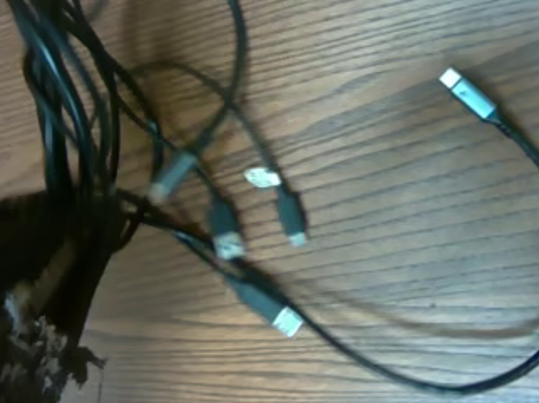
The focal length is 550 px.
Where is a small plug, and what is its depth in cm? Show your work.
Location: (228, 246)
Edge pixels: (218, 199), (231, 257)
Apparent span = √((231 − 218)² + (257 − 199)²) = 59 px
Real span ≈ 3.5 cm
Distance = focal length × real span / apparent span = 550 × 3.5 / 59 = 32.6 cm
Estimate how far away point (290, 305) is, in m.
0.30
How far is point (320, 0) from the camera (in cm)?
26.8
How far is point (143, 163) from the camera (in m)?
0.32
